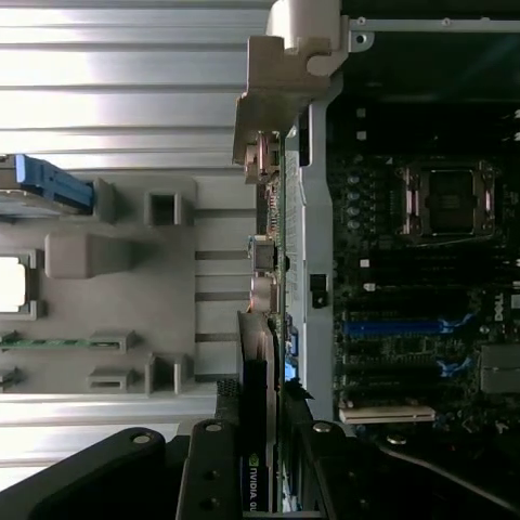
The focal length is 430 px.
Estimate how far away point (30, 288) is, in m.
0.393
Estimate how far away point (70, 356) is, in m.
0.407
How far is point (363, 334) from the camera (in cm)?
39.9
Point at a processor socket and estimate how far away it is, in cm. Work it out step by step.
Pixel: (450, 195)
Edges: (404, 203), (493, 200)
Apparent size = sqrt((493 - 404)^2 + (203 - 200)^2) = 89 px
Real size ≈ 8.5 cm
Distance = focal length * real size / apparent size = 430 * 8.5 / 89 = 41.1 cm
